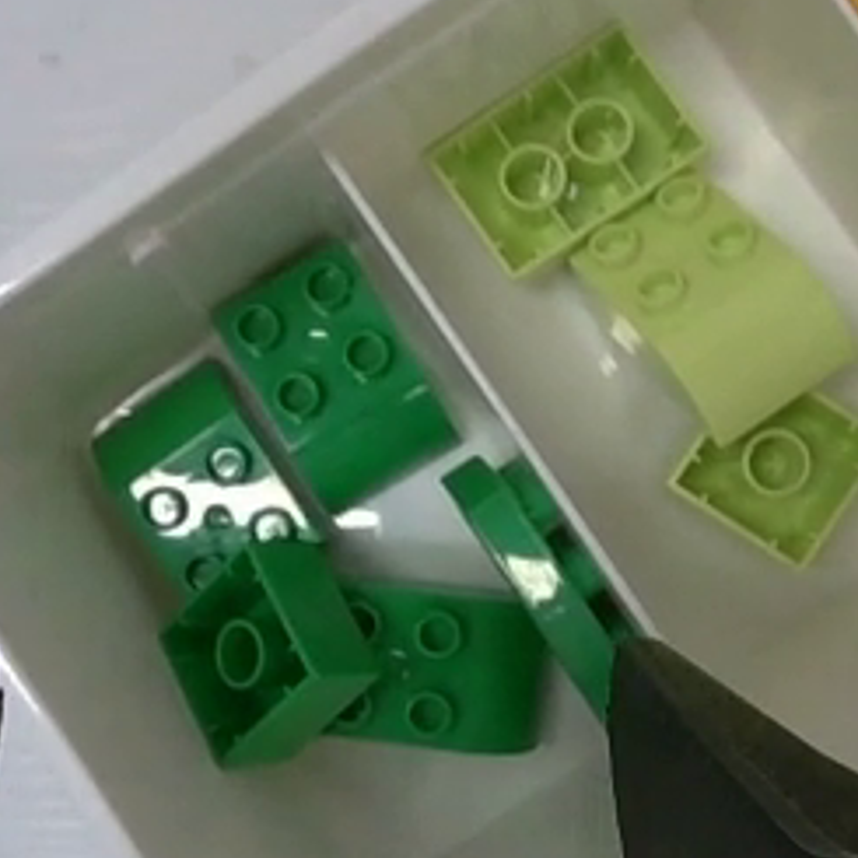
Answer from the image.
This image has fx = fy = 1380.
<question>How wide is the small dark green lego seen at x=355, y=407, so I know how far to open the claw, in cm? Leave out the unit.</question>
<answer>3.0</answer>
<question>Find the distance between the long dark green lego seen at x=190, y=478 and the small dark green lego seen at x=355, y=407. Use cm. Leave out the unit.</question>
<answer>3.6</answer>
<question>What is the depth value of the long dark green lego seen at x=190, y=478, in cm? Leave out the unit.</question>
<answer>27.8</answer>
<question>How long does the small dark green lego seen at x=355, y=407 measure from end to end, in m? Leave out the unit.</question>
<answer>0.048</answer>
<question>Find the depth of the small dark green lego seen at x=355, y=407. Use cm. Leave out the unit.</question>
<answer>27.7</answer>
